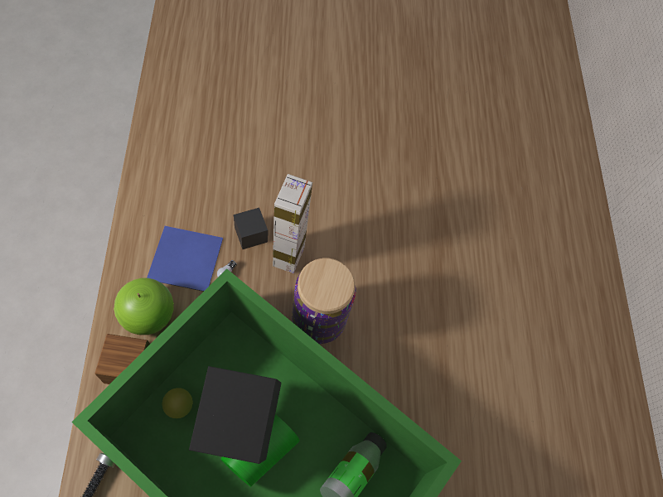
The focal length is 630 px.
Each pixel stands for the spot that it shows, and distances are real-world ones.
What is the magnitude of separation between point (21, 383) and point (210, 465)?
103.1 centimetres

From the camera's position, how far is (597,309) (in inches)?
39.21

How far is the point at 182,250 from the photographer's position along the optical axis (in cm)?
97.1

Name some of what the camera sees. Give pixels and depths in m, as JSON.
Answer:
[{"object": "box", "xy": [291, 222], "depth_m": 0.832}, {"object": "ball", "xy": [177, 402], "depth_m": 0.832}, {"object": "tile", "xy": [185, 258], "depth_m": 0.965}]

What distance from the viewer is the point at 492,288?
3.263 ft

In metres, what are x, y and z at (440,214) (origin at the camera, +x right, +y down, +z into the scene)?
(0.180, -0.055, 1.045)

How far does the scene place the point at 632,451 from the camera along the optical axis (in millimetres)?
903

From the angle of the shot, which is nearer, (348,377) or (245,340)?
(348,377)

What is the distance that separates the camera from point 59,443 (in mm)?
1587

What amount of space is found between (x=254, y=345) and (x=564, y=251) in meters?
0.525

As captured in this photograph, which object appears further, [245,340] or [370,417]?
[245,340]

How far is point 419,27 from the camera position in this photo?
1.225 m

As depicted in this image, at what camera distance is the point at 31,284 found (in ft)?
5.776

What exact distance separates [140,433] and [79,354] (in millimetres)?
938

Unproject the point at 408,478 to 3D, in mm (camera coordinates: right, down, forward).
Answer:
(103, 310, 855)

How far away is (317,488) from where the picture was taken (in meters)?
0.839

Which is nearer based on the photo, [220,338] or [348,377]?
[348,377]

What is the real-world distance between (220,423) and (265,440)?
2.25 inches
